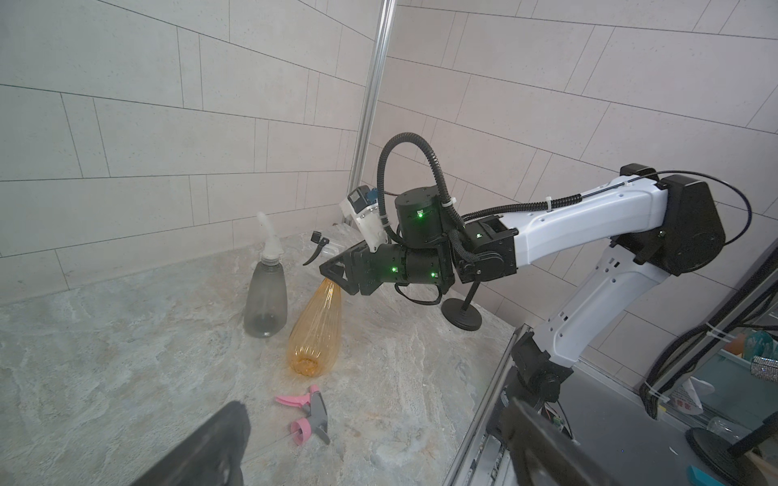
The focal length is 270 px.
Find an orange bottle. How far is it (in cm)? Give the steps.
Location: (316, 331)
Endpoints: (298, 319), (340, 340)
Size in pixels = √((340 − 298)² + (340 − 319)²) = 47 px
Physical size ≈ 8.5 cm
Depth = focal length × physical size / size in pixels = 270 × 8.5 / 47 = 48.8 cm
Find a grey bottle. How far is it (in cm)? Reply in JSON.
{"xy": [266, 290], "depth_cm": 49.9}
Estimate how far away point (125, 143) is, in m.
0.512
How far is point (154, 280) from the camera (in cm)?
55.9
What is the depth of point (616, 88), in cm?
56.6
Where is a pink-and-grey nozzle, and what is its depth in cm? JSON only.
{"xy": [313, 412], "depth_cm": 42.5}
